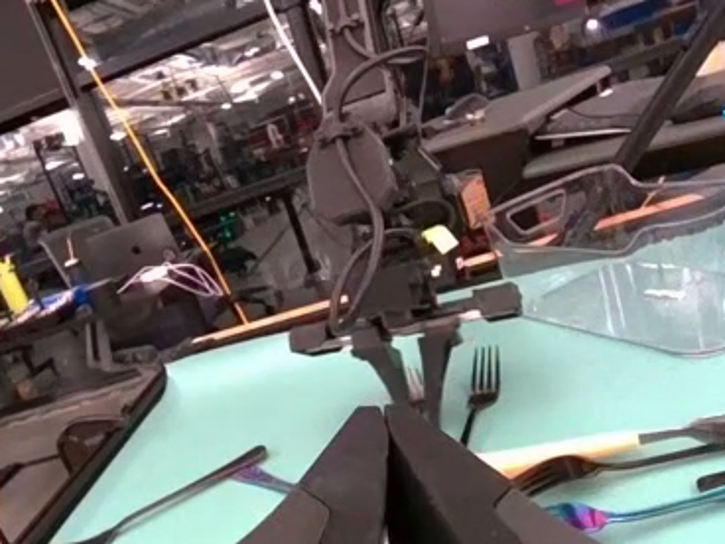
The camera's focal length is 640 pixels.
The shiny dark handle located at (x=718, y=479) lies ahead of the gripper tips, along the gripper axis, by 7in.
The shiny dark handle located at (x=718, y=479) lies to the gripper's right.
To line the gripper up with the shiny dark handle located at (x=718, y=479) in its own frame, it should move 8in to the right and 5in down.
